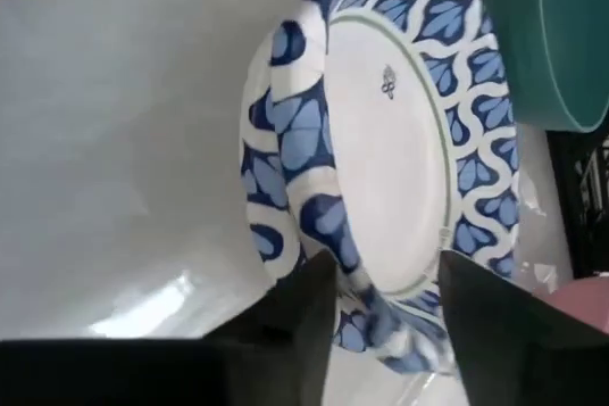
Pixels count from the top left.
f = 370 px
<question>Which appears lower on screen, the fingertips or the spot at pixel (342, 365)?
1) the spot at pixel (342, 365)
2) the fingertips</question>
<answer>1)</answer>
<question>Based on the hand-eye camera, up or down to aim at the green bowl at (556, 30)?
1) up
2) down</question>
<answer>1)</answer>
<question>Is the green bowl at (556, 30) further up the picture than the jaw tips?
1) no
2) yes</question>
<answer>2)</answer>
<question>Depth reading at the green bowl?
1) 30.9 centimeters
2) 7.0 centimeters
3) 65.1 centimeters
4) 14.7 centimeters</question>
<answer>1)</answer>
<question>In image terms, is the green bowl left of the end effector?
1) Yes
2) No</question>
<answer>2)</answer>
